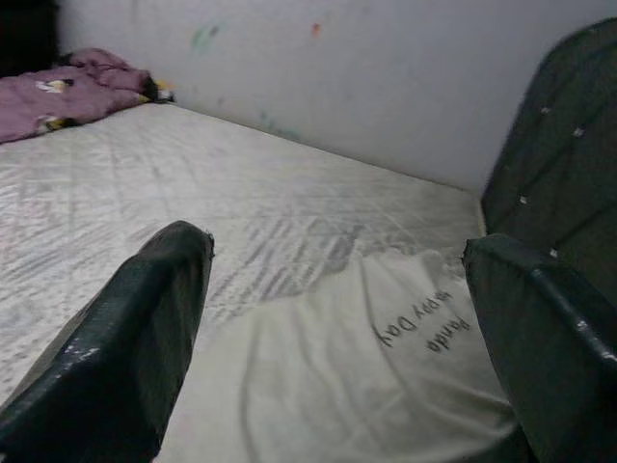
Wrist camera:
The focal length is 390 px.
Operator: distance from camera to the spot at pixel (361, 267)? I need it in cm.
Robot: 60.1 centimeters
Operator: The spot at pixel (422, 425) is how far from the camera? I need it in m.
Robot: 0.359 meters
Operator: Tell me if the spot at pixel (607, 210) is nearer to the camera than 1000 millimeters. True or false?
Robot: true
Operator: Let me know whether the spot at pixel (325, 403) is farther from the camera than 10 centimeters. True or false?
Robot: true
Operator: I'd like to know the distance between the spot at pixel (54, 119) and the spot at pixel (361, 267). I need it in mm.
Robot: 1099 millimeters
